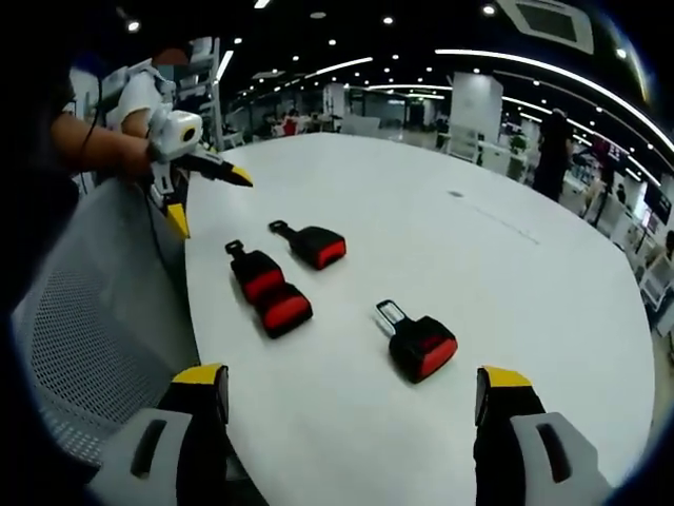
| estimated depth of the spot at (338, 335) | 21.8 cm |
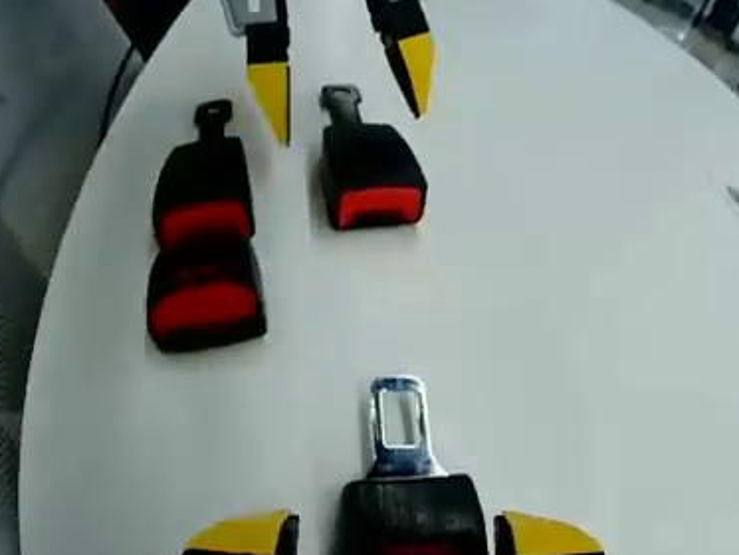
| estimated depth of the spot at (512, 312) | 21.3 cm |
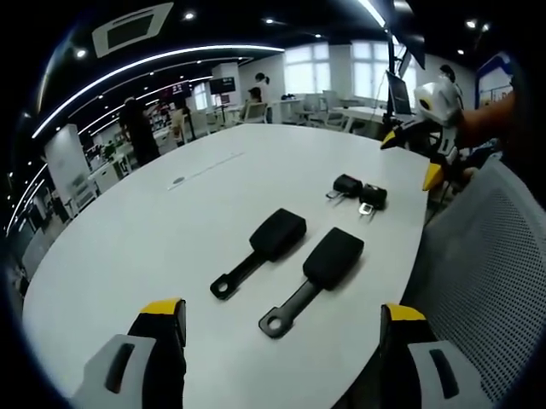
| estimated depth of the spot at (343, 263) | 19.4 cm |
